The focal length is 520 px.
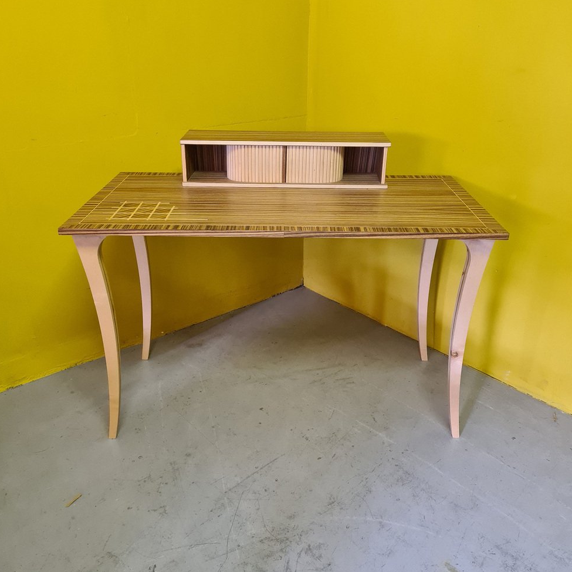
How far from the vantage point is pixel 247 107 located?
2107mm

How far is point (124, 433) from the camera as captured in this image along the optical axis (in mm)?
1641

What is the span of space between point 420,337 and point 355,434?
0.56m

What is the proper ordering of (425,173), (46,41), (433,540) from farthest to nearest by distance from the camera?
(425,173), (46,41), (433,540)

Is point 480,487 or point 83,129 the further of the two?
point 83,129

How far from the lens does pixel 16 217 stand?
171cm

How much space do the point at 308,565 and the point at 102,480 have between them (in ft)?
2.08

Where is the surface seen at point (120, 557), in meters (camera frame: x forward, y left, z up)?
(1.24, 0.40, -0.65)

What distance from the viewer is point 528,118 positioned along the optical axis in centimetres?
161

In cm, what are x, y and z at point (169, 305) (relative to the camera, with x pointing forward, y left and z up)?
(218, 49, -8)

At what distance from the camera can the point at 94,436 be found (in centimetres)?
163

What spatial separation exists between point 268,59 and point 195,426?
57.6 inches

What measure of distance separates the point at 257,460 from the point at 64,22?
4.86 ft

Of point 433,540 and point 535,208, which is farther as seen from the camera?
point 535,208

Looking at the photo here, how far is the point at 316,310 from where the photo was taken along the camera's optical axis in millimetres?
2410

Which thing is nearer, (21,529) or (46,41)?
(21,529)

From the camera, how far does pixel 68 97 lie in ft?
5.57

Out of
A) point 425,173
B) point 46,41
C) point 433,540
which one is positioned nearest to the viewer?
point 433,540

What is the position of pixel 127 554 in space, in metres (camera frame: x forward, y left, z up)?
(1.25, 0.39, -0.65)

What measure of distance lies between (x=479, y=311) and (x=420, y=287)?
0.75 ft

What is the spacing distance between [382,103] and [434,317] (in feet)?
2.84

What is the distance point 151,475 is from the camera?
4.85 ft

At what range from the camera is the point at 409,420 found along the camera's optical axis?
169 centimetres
